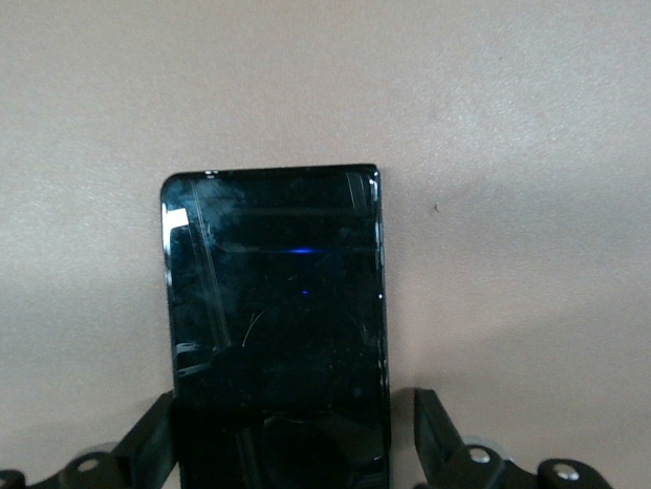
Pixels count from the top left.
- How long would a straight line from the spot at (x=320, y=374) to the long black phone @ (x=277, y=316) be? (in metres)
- Roughly 0.023 metres in a straight line.
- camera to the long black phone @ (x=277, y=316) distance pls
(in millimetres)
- Around 130 millimetres.
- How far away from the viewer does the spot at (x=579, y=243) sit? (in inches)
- The depth is 5.6 inches.
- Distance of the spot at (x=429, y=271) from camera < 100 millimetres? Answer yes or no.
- No.
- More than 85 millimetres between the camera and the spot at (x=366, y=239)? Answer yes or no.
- Yes.
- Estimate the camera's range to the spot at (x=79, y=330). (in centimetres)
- The depth is 13.7 centimetres.
